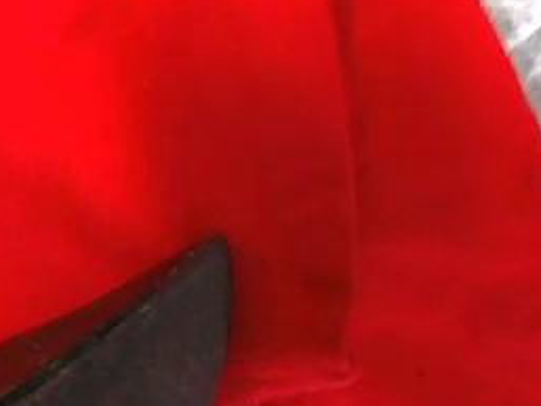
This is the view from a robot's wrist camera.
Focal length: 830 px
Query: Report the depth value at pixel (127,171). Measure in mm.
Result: 138 mm.
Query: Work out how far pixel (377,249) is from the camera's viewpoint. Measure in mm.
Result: 150 mm.
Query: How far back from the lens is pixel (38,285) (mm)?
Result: 144 mm.
